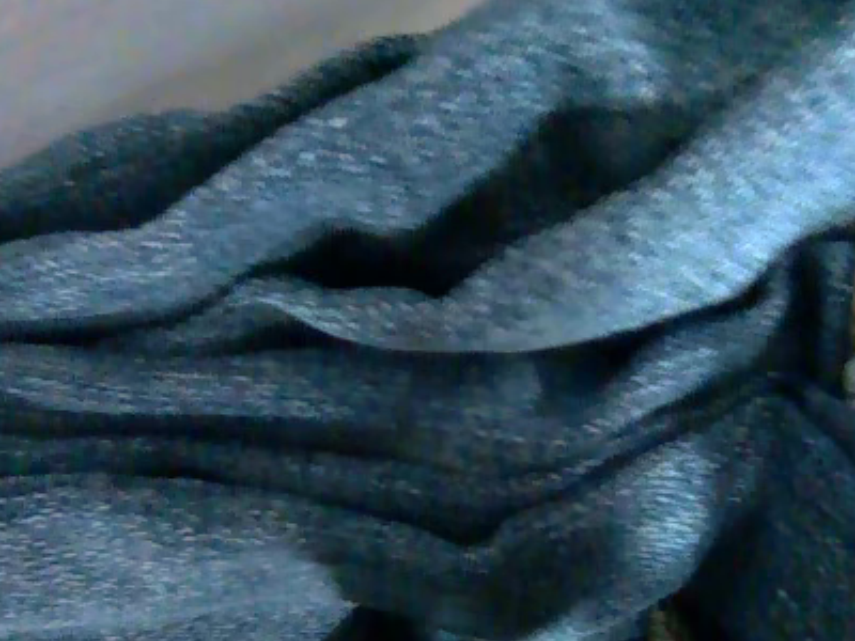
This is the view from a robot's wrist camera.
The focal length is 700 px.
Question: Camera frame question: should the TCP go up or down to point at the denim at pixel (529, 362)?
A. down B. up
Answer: B. up

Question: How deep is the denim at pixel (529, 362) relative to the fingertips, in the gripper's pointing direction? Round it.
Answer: 1 centimeter

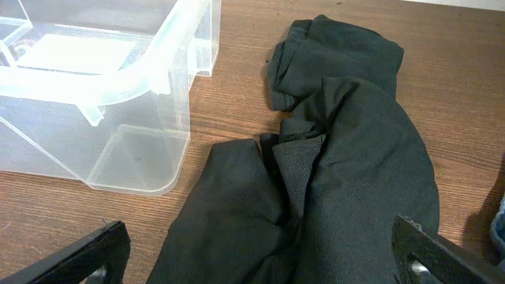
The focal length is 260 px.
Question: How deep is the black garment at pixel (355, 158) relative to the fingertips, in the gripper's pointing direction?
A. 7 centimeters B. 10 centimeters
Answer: B. 10 centimeters

